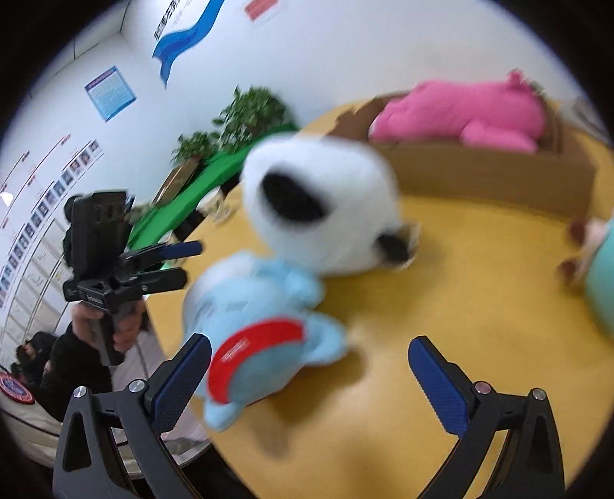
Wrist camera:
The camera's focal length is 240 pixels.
**Guess how far the spot at pixel (x=171, y=179) is from the lens. Reply in plain English.**
The distance between the lens and the spot at pixel (x=171, y=179) is 1432 millimeters.

**Need the closer of the spot at pixel (x=166, y=210) and the spot at pixel (x=340, y=452) to the camera. Reply in plain English.**
Between the spot at pixel (x=166, y=210) and the spot at pixel (x=340, y=452), the one more in the foreground is the spot at pixel (x=340, y=452).

**What's the depth to the spot at pixel (x=173, y=310)? Reply in plain English.**
The depth of the spot at pixel (x=173, y=310) is 412 millimeters.

**Roughly how far is the spot at pixel (x=166, y=210) from the spot at pixel (x=440, y=105) in the actual scene? Reply in plain English.**
Taking depth into account, the spot at pixel (x=166, y=210) and the spot at pixel (x=440, y=105) are 1434 millimeters apart.

**Where along the depth axis is the spot at pixel (x=339, y=221), counting from the camera? Reply in plain English.**
The spot at pixel (x=339, y=221) is at a depth of 184 millimeters.

**Compute the depth of the spot at pixel (x=266, y=429) in camera coordinates. Reply in plain English.**
The spot at pixel (x=266, y=429) is at a depth of 193 millimeters.

